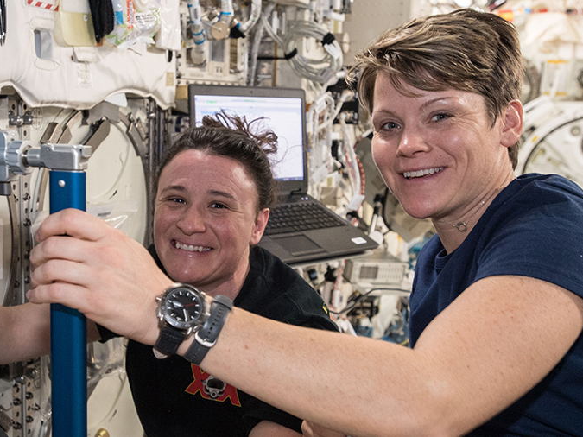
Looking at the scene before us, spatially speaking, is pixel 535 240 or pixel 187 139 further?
pixel 187 139

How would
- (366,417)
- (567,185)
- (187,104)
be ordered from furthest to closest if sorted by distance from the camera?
1. (187,104)
2. (567,185)
3. (366,417)

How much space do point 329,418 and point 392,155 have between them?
26.8 inches

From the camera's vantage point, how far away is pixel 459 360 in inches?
32.2

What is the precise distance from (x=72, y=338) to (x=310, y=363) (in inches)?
14.7

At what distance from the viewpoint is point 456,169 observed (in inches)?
48.6

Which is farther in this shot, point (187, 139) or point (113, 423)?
point (113, 423)

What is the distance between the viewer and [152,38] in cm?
205

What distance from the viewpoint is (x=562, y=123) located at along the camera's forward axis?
579 centimetres

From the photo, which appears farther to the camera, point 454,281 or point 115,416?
point 115,416

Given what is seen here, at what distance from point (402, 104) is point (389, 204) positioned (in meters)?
2.34

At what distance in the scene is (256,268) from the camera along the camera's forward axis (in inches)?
61.7

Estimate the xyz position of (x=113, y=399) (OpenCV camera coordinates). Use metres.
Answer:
(-0.63, 0.64, 2.22)

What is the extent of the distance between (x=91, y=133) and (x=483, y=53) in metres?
1.24

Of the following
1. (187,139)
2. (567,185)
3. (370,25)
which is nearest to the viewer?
(567,185)

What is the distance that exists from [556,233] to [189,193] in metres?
0.86

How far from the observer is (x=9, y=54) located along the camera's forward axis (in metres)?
1.47

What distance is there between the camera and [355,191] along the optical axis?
3090 mm

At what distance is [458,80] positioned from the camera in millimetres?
1177

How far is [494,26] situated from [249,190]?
2.25 ft

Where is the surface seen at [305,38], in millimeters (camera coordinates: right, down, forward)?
(69, -882, 3005)

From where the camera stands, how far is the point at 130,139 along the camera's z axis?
214cm

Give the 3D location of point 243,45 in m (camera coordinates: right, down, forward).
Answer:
(-0.22, -0.80, 2.85)
